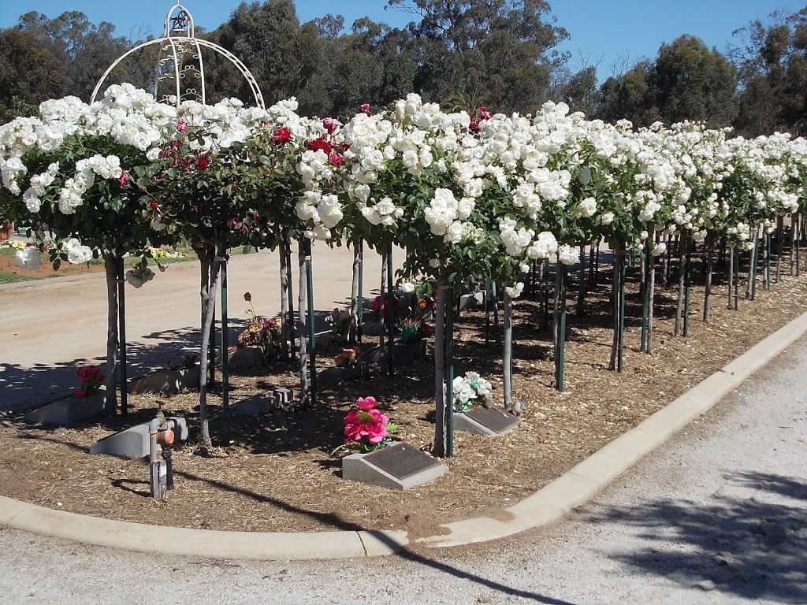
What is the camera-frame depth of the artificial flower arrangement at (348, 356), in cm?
816.4
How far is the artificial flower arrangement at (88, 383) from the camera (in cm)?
704.7
